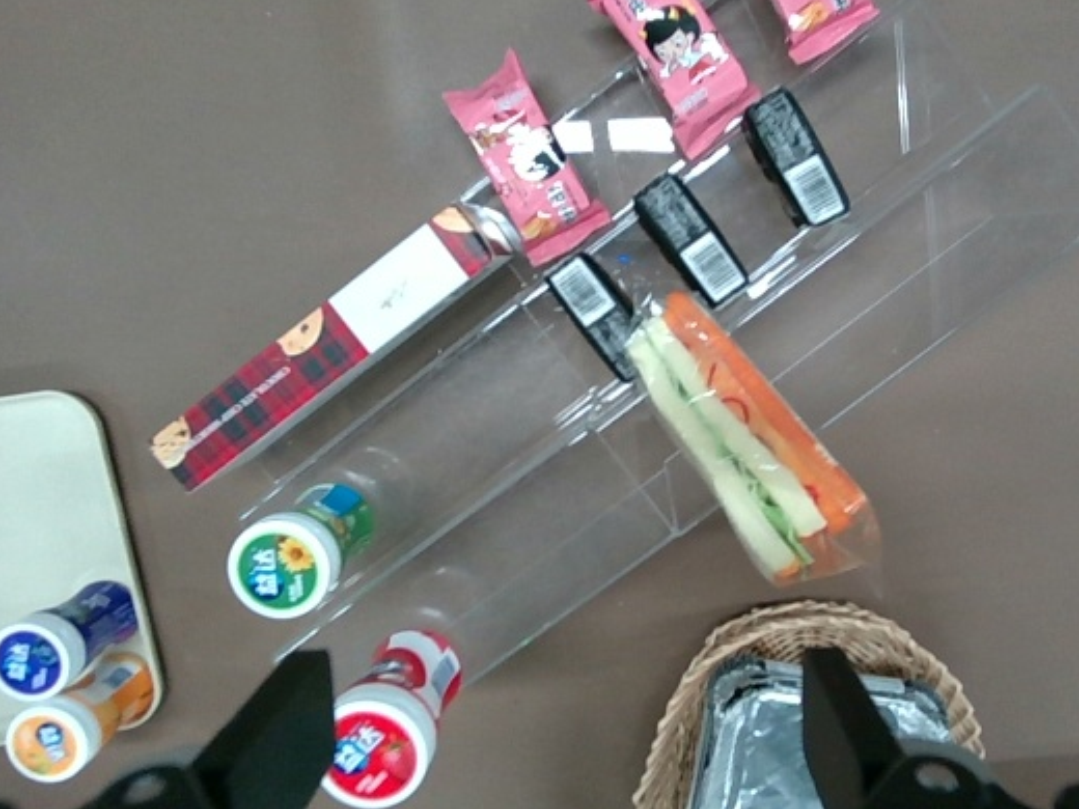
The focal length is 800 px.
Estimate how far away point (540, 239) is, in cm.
50.4
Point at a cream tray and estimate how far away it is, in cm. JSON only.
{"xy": [17, 527], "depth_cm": 59.9}
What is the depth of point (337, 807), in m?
0.63
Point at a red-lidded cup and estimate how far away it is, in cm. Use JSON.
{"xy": [376, 745], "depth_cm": 36.6}
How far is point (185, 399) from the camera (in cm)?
58.6
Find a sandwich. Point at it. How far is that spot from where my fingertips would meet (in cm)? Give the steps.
Where the fingertips would meet: at (575, 655), depth ≈ 15.5 cm
Sandwich: at (752, 444), depth ≈ 35.5 cm
Ahead = object depth - fingertip depth = 35.5 - 15.5 = 20.0 cm
Right of the fingertips ≈ 6.6 cm
Down from the fingertips ≈ -2.5 cm
Straight-line distance = sqrt(ahead^2 + right^2 + down^2) = sqrt(20.0^2 + 6.6^2 + (-2.5)^2) = 21.2 cm
